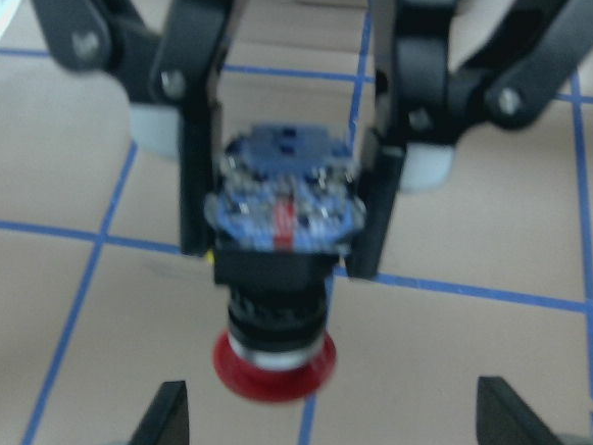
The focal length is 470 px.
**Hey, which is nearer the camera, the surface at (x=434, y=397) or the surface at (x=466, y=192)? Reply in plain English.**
Closer: the surface at (x=434, y=397)

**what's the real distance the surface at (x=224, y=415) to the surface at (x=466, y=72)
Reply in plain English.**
Close to 36.8 cm.

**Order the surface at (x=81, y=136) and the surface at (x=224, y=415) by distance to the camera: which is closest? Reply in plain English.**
The nearer one is the surface at (x=224, y=415).

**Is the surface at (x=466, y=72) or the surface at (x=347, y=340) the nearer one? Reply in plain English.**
the surface at (x=466, y=72)

